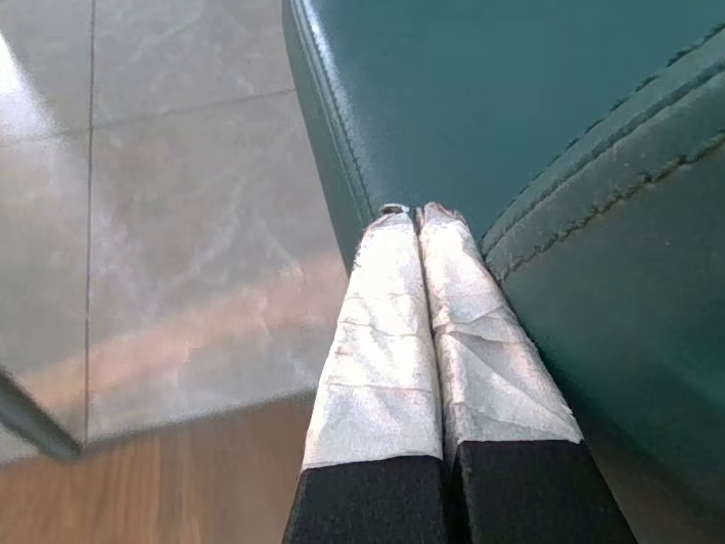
- From the camera, how far is the point at [47, 155] in mm?
- roughly 1191mm
- If you stretched a string from the point at [624, 52] straight to the point at [243, 532], how long would it be in mm?
- roughly 695mm
- Which one is farther, camera-wise: the point at [86, 240] or the point at [243, 532]?
- the point at [86, 240]
- need distance the point at [86, 240] to the point at [118, 510]
(in mm)
- roughly 454mm
